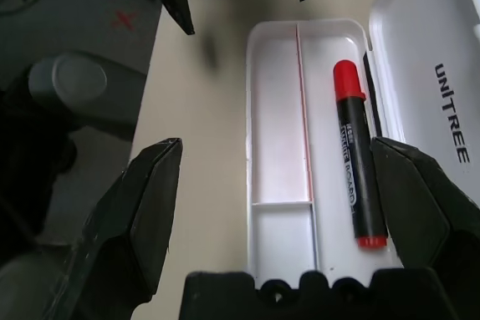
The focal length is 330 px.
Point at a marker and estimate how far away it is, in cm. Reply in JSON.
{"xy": [362, 190], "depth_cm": 18.9}
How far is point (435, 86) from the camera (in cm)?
17.0
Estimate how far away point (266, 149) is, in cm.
21.5
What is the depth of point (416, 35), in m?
0.188
